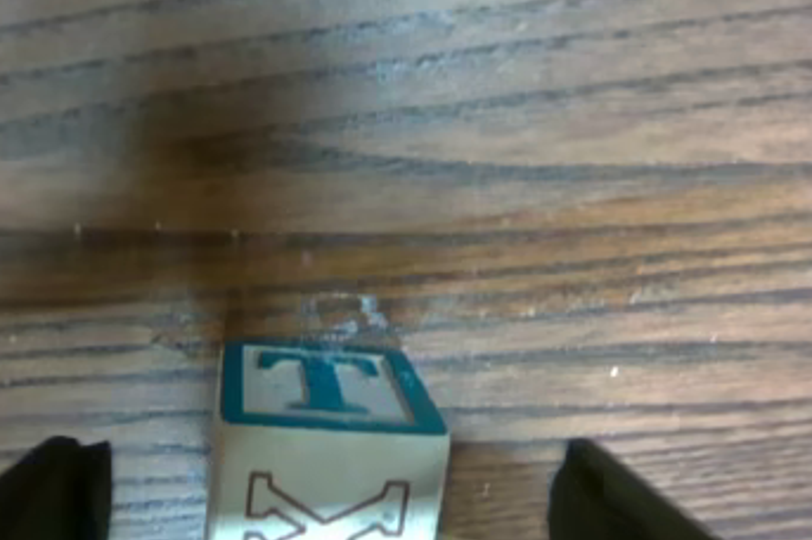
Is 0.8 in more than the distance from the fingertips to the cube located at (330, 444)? Yes.
